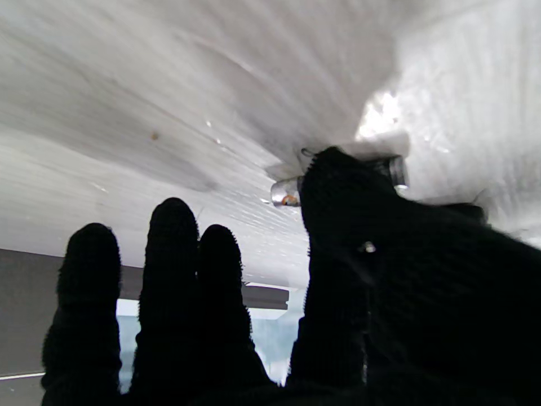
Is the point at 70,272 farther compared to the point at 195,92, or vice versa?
the point at 70,272

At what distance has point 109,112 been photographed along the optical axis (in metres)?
0.072

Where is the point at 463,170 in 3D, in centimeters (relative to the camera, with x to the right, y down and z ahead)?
(6.0, -1.0, 10.4)

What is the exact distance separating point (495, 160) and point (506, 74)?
0.139ft

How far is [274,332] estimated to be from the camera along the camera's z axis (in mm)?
729

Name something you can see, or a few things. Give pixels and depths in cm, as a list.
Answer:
- battery (286,195): 11.5 cm

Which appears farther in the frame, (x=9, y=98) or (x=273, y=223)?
(x=273, y=223)

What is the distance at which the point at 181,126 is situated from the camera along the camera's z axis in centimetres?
7.8

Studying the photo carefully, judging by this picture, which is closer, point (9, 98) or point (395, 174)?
point (9, 98)

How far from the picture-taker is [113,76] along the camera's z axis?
6.0cm

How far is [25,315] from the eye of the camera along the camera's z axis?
32.9 cm

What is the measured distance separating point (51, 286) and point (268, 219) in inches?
13.63

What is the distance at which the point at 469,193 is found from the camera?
12.4 cm

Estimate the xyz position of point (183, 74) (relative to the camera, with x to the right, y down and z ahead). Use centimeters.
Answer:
(-1.7, -2.6, 6.0)

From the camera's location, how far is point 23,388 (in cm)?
31.9

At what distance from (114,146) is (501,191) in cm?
13.5

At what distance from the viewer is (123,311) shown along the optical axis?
439 millimetres

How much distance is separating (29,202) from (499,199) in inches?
8.41
